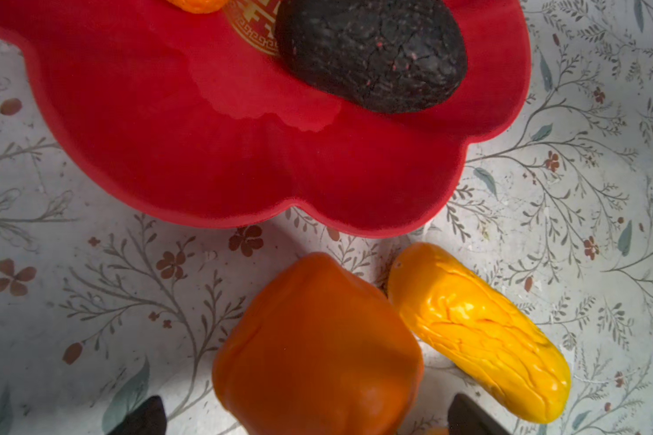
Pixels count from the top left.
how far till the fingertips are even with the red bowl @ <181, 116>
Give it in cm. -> 7.8 cm
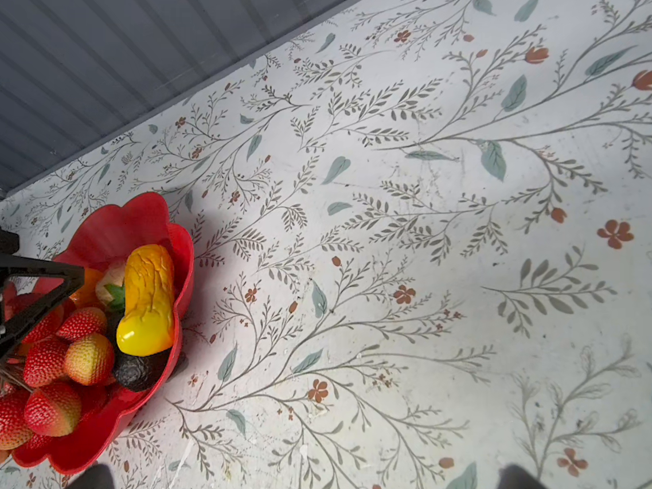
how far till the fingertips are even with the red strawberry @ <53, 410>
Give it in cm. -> 16.4 cm
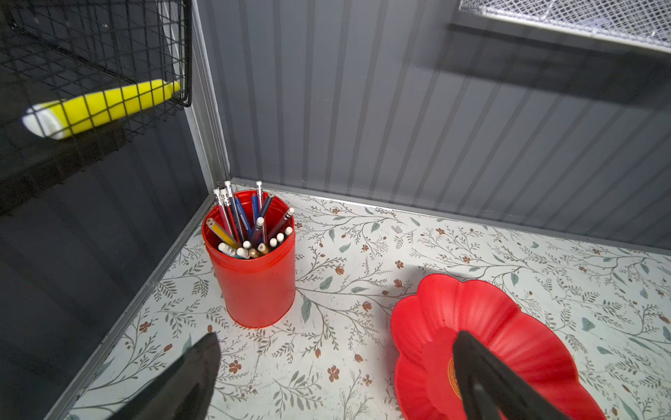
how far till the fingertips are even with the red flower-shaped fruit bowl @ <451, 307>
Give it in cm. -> 20.8 cm
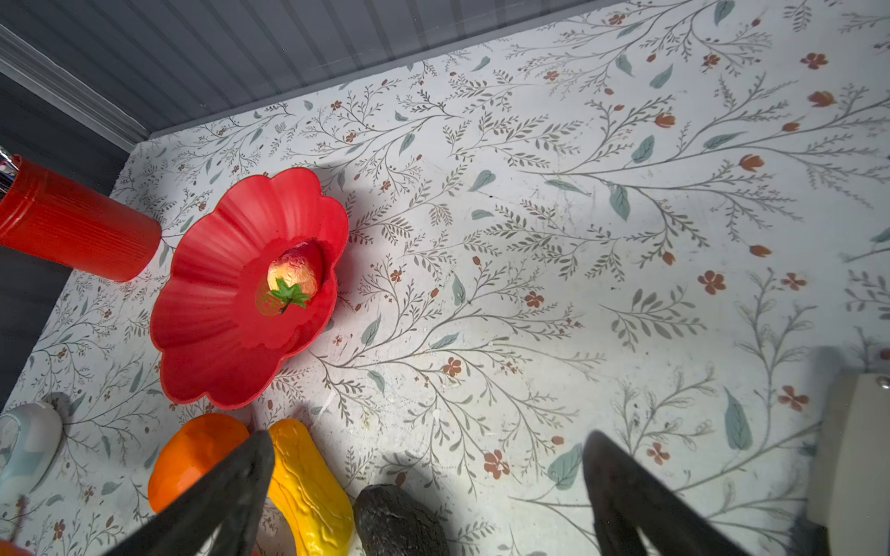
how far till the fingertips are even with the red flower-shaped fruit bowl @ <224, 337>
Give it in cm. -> 23.3 cm
